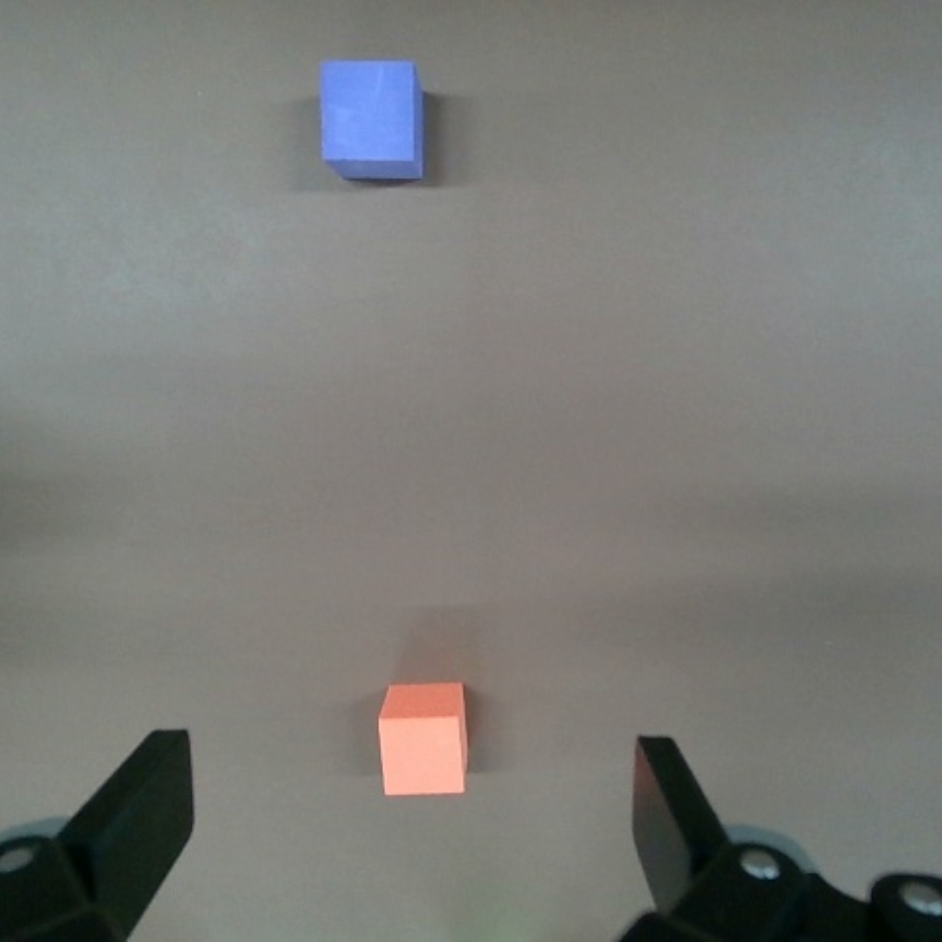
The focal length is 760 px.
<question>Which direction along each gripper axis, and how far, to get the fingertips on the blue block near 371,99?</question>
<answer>Left: 49 mm, up: 261 mm and forward: 353 mm.</answer>
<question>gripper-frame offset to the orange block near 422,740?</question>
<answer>Left: 21 mm, down: 186 mm and forward: 385 mm.</answer>
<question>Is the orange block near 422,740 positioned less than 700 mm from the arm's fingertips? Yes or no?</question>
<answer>Yes.</answer>
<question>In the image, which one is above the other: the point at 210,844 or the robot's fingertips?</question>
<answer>The robot's fingertips.</answer>
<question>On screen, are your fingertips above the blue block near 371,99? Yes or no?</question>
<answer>No.</answer>
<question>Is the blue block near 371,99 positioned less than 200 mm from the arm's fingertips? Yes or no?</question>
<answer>No.</answer>
